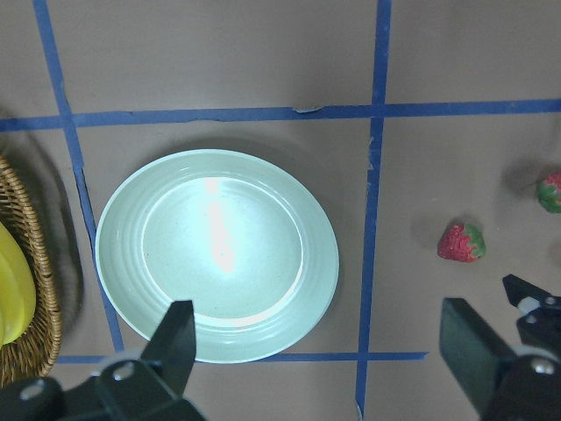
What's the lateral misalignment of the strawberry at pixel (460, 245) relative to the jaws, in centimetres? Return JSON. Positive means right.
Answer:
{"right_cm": 12.1}
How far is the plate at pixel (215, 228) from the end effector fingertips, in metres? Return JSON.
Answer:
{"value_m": 0.196}
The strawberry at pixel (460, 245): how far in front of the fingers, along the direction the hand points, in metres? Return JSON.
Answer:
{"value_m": 0.164}
